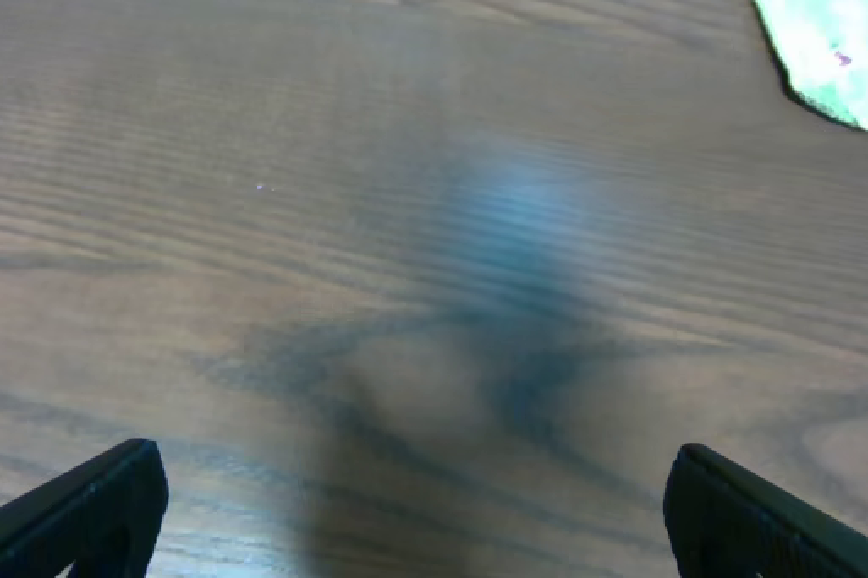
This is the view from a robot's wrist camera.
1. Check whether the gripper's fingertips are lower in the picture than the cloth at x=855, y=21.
Yes.
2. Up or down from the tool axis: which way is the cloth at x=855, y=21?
Up.
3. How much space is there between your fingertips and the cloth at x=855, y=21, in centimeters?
39.9 centimeters.
